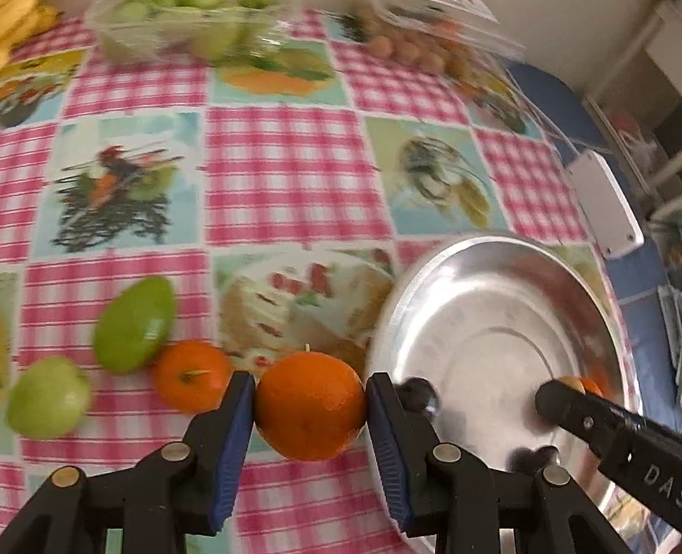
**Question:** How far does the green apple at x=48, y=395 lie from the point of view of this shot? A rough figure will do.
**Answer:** Approx. 128 mm.

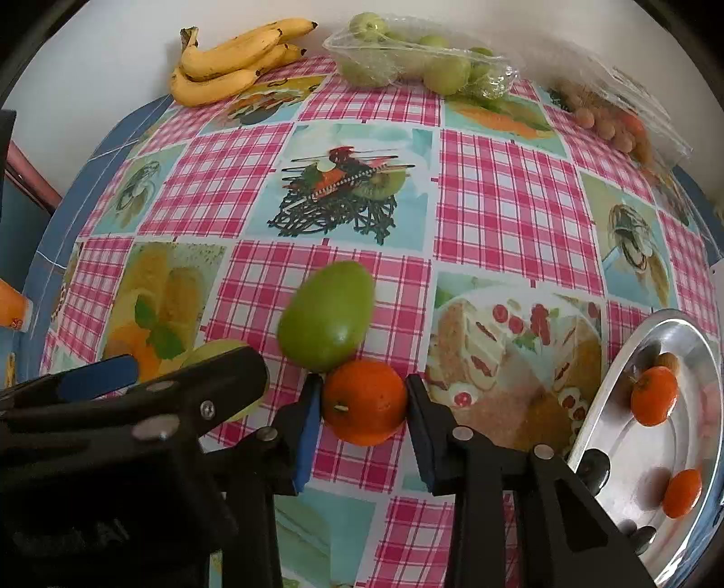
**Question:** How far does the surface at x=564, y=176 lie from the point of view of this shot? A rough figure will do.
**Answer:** Approx. 158 mm.

